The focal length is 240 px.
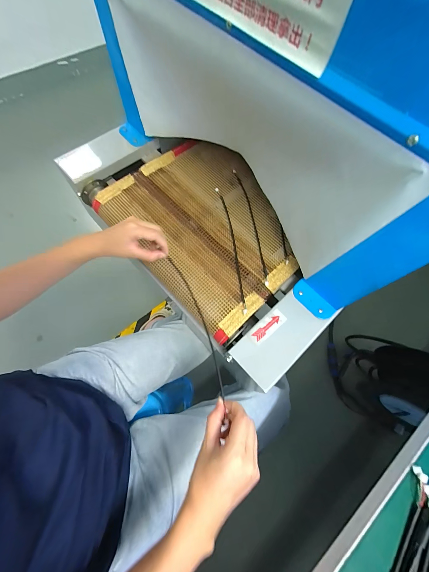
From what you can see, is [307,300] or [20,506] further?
[307,300]

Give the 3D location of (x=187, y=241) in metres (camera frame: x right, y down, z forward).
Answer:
(-0.052, -0.085, 0.466)

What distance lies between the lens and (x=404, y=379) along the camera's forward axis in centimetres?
79.0

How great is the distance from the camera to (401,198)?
222 millimetres

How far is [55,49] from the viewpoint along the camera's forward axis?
119.3 centimetres

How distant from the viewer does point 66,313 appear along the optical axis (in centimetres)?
109.3

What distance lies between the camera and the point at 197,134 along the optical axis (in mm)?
479

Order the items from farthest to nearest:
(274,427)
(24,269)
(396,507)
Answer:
(274,427), (24,269), (396,507)

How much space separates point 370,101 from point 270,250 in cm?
29.5

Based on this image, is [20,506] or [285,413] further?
[285,413]

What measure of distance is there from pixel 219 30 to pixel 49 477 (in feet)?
1.685

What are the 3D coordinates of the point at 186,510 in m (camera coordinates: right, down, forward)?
(-0.028, 0.225, 0.243)

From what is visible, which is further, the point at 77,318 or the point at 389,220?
the point at 77,318

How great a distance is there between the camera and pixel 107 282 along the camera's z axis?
112.0cm

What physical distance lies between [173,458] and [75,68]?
7.891 ft

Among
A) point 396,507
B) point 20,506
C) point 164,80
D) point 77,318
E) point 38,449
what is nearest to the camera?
point 396,507

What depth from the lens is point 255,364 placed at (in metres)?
0.376

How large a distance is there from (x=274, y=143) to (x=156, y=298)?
0.941m

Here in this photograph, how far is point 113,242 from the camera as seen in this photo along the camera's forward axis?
363mm

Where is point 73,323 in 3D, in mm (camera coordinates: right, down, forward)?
(-642, 173, 1104)

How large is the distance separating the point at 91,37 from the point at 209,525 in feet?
5.979

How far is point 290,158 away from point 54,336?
1168 mm

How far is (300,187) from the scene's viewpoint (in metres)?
0.356
